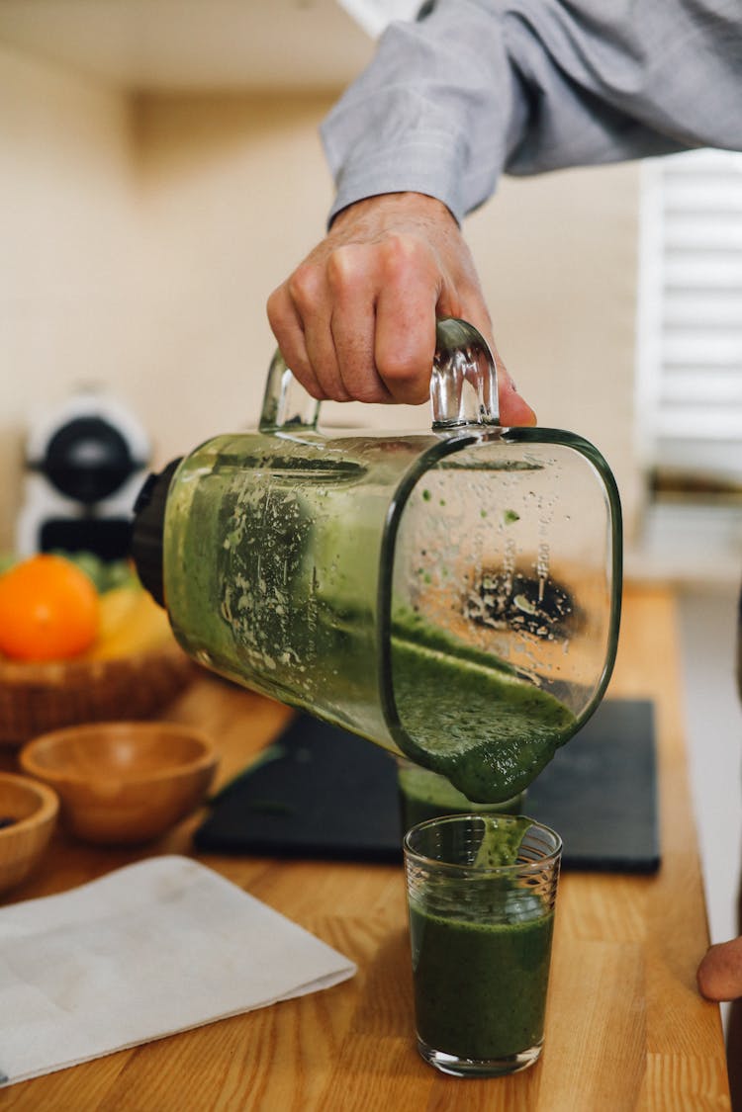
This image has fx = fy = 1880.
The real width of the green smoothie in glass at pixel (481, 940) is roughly 2.5 in.
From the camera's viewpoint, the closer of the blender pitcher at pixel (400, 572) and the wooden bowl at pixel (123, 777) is the blender pitcher.
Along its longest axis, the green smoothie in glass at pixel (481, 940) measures 4.7 in.
